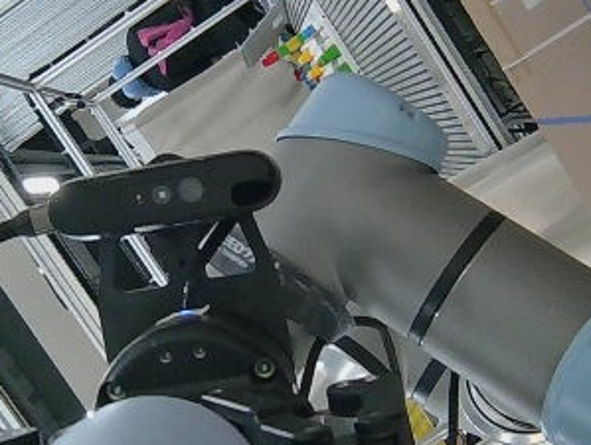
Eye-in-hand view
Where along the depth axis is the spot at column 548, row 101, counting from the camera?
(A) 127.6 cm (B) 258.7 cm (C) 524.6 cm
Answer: (A)
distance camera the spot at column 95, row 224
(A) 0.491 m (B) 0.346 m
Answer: (B)
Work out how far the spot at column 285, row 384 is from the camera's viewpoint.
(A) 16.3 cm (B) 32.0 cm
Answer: (B)
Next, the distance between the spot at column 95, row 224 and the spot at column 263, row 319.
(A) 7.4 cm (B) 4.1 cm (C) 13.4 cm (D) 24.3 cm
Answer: (A)
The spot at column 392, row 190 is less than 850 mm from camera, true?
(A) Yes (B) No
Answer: (A)
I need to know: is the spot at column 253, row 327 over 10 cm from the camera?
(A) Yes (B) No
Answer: (A)
